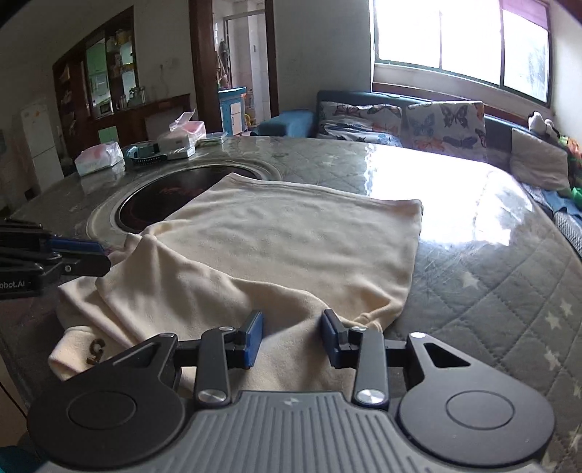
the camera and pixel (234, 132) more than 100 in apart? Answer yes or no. Yes.
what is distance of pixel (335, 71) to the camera 177 cm.
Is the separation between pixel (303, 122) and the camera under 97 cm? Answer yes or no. No.
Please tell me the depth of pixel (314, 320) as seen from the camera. 14 cm.
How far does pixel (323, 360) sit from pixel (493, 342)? 14 cm.
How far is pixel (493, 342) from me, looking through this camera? 15 cm.
